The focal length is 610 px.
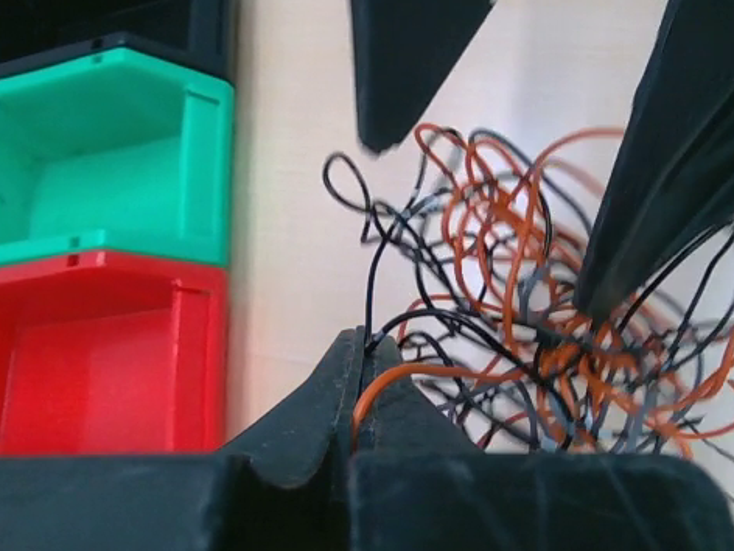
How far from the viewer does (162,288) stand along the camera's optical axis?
13.35 inches

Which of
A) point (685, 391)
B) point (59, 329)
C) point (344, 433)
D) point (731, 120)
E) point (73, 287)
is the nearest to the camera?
point (344, 433)

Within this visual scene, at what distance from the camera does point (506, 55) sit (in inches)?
14.21

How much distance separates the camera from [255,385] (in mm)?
348

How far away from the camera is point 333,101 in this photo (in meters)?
0.389

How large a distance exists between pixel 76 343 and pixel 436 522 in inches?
15.97

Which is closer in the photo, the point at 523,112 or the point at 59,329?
the point at 523,112

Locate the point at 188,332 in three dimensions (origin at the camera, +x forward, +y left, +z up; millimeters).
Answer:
(324, 94, -30)

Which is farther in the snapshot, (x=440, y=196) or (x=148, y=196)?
(x=148, y=196)

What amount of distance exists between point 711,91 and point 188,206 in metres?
0.294

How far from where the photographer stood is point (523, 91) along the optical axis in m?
0.351

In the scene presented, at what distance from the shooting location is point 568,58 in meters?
0.348

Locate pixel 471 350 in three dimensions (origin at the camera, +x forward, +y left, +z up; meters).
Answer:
(0.317, -0.055, -0.040)

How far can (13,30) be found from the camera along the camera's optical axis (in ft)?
1.440

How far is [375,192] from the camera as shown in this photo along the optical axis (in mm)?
361

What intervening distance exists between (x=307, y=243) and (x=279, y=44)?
15.0 centimetres

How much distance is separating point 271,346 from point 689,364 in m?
0.220

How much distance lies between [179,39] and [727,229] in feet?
1.239

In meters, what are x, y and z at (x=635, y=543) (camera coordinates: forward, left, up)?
(0.030, -0.014, -0.014)

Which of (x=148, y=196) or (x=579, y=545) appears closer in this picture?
(x=579, y=545)

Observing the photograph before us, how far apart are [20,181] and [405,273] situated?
0.283 m

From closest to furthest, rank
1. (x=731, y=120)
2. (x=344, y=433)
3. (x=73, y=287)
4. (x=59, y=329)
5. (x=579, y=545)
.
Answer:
1. (x=579, y=545)
2. (x=344, y=433)
3. (x=731, y=120)
4. (x=73, y=287)
5. (x=59, y=329)

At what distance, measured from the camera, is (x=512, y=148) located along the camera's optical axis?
33.8 cm
